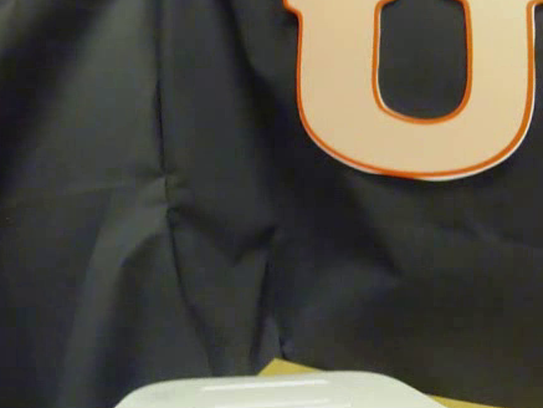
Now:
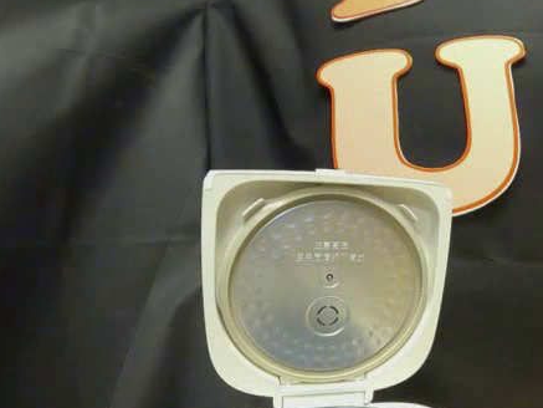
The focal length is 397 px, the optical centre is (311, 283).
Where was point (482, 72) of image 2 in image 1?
[495, 9]
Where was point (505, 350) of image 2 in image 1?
[479, 335]
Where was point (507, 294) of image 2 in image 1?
[491, 278]
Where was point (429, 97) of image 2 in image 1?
[422, 31]
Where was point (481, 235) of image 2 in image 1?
[469, 206]
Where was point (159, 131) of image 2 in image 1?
[102, 65]
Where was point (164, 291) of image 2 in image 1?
[112, 241]
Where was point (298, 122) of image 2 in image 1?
[262, 49]
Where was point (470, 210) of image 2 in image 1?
[460, 176]
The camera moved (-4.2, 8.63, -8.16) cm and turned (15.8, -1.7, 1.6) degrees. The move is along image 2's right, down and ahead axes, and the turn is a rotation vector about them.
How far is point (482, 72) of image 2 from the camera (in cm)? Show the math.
In image 1: (495, 9)
Lens distortion: too large to triangulate
Depth ≈ 44.6 cm
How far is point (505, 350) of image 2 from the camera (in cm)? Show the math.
In image 1: (479, 335)
Lens distortion: too large to triangulate
Depth ≈ 50.6 cm
